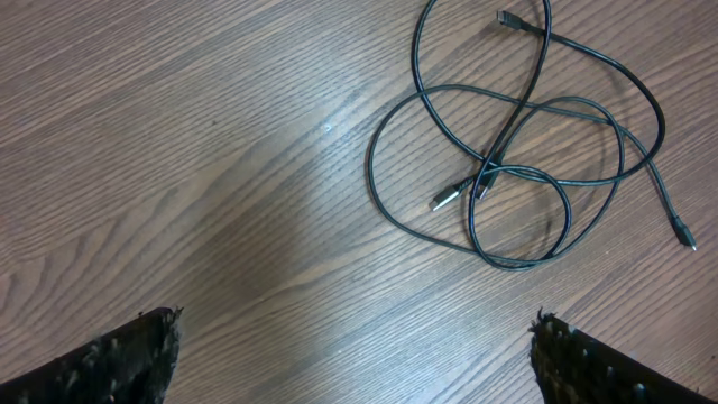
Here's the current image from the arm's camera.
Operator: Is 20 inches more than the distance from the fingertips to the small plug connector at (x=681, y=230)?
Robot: Yes
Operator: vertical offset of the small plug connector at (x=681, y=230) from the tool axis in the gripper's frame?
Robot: Down 4.6 inches
